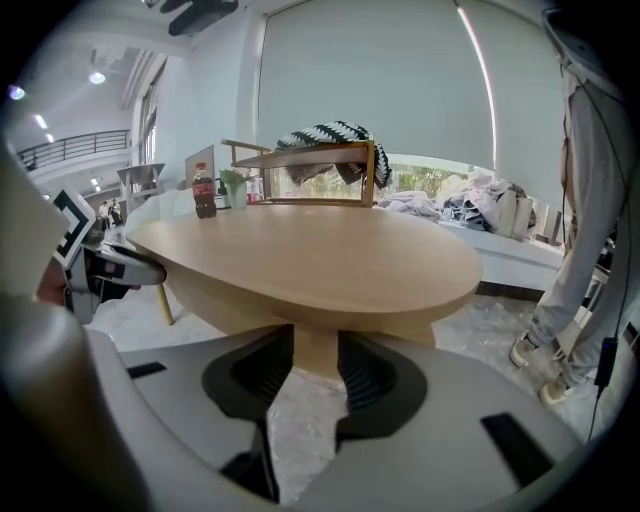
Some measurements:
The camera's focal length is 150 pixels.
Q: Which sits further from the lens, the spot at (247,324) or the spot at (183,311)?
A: Probably the spot at (183,311).
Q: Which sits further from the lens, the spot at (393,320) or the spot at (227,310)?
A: Probably the spot at (227,310).
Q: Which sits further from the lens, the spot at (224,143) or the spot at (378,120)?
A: Probably the spot at (378,120).
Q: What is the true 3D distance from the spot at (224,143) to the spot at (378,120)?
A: Roughly 87.0 centimetres.
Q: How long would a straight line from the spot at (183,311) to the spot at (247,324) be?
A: About 80.7 centimetres apart.
